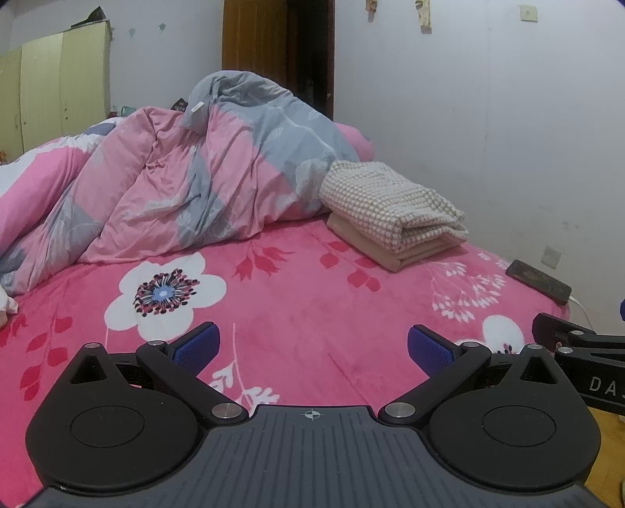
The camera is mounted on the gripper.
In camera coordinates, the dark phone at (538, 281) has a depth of 0.493 meters.
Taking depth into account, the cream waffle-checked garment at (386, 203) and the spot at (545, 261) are 1.028 meters apart.
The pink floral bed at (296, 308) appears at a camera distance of 0.458 meters.
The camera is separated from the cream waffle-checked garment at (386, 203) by 0.558 meters.
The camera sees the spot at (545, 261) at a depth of 1.030 meters.
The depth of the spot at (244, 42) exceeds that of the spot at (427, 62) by 0.635 meters.
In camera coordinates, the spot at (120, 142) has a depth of 0.614 meters.
